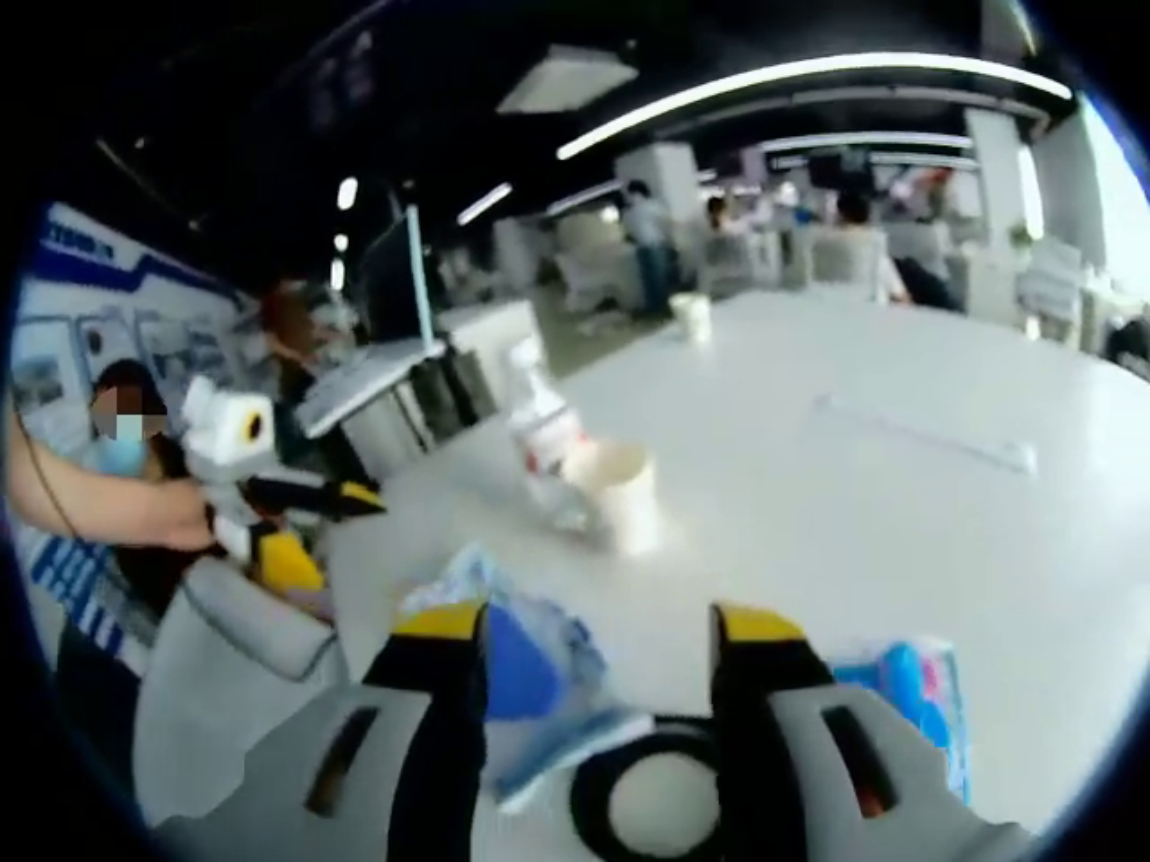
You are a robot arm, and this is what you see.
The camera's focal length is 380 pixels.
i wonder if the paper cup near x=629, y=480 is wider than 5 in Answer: no
